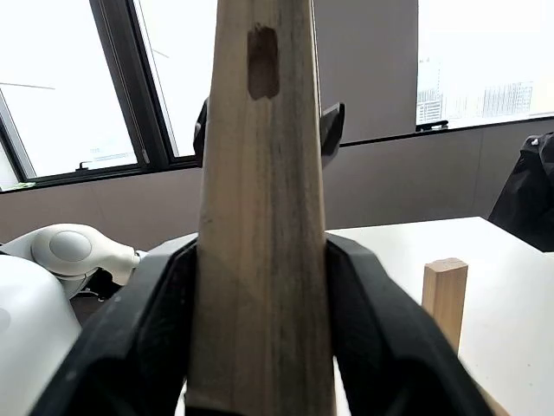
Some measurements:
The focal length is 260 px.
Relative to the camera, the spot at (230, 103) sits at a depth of 9.4cm.
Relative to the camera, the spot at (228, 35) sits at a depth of 9.7cm.
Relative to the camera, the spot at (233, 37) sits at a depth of 9.7cm.
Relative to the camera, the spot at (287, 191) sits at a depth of 8.4cm.
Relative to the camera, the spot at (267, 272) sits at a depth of 7.8cm.
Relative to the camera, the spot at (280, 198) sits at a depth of 8.4cm.
